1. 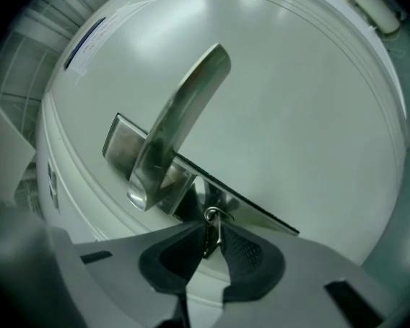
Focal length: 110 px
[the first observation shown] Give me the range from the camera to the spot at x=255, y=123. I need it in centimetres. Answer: Roughly 11.4 cm from the viewpoint.
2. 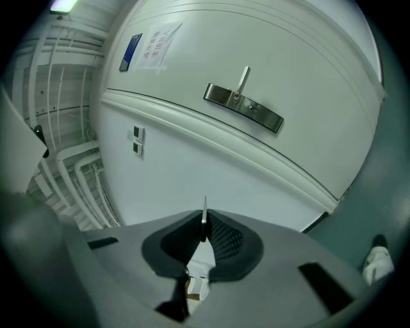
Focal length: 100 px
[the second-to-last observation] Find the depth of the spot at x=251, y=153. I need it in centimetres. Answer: About 11.7 cm.
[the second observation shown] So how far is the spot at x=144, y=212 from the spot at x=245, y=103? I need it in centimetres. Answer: Looks like 131.0 cm.
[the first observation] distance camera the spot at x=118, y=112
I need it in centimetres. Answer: About 13.6 cm from the camera.
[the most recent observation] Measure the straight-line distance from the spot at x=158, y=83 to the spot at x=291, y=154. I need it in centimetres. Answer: About 71.2 cm, straight-line.
